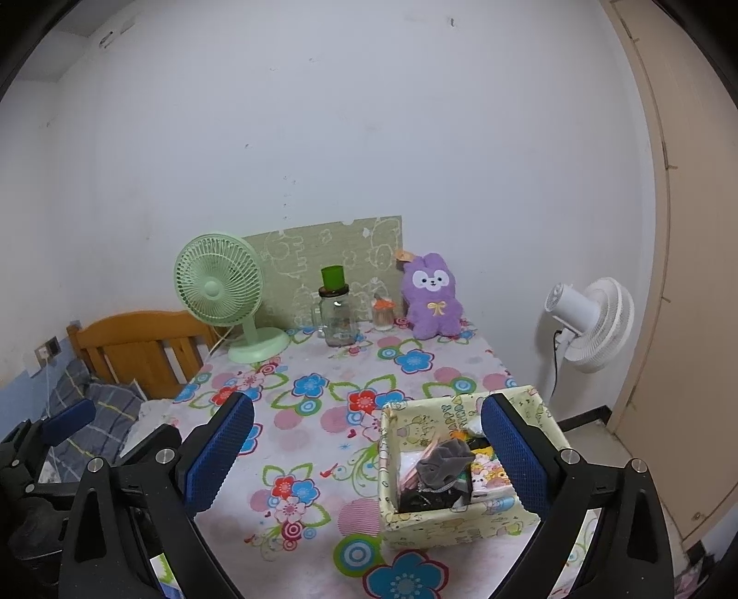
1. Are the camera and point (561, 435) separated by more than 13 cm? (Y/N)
Y.
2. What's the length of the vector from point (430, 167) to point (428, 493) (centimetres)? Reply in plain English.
Taking depth into account, point (430, 167) and point (428, 493) are 70 cm apart.
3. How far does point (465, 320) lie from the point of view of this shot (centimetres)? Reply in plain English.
The scene depth at point (465, 320) is 73 cm.
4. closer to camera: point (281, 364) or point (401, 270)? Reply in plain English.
Measured from the camera, the closer of point (281, 364) and point (401, 270) is point (281, 364).
